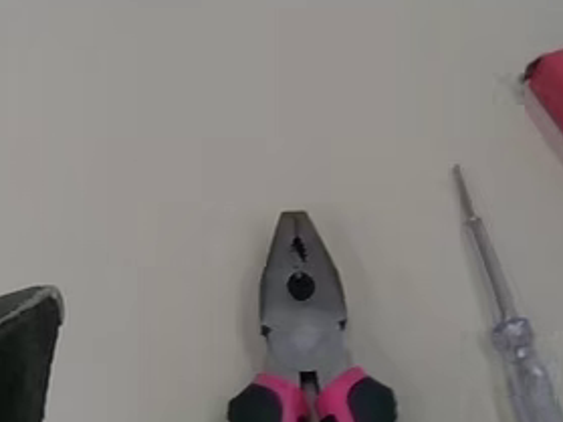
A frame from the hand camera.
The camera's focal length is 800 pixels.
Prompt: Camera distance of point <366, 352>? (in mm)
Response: 236

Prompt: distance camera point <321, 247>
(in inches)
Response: 9.2

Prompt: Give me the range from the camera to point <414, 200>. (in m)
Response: 0.266

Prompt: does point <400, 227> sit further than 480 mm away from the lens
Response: No.

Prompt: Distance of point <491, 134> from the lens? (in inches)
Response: 11.1

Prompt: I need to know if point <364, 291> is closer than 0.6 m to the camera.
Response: Yes.

